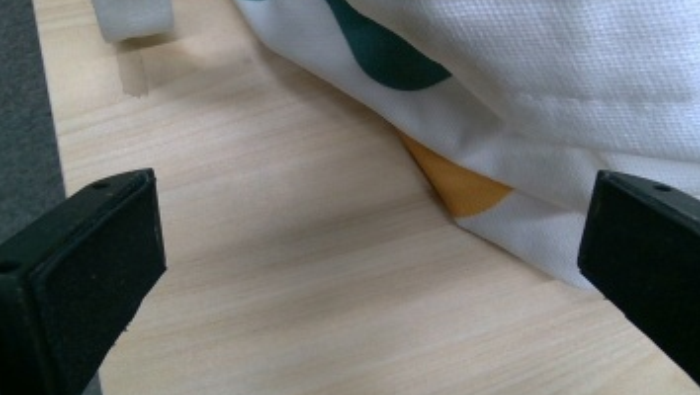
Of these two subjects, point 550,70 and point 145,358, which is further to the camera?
point 145,358

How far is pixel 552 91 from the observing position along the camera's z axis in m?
0.087

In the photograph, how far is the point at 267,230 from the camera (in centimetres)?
16.0

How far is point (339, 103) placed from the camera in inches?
6.73

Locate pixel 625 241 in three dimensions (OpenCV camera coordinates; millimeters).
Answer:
(51, 8, 81)

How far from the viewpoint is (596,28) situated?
0.250 feet

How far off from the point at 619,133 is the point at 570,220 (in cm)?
6.0

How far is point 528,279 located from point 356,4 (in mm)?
122

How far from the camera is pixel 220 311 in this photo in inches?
6.03

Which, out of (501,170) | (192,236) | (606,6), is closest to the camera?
(606,6)

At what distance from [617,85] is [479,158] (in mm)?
53

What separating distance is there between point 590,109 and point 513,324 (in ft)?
0.323

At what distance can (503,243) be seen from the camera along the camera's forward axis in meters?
0.157

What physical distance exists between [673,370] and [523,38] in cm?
15.3

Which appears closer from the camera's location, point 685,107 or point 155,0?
point 685,107

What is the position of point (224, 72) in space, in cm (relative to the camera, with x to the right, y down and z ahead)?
(-5.0, -5.0, 16.9)

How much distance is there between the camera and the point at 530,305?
0.163m

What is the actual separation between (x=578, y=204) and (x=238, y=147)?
11.8cm

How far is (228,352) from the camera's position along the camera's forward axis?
0.151m

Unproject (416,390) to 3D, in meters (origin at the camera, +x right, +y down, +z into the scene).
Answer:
(0.023, 0.068, 0.154)

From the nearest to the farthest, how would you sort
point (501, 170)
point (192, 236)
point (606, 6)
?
point (606, 6) < point (501, 170) < point (192, 236)

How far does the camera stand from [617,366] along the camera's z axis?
0.162m
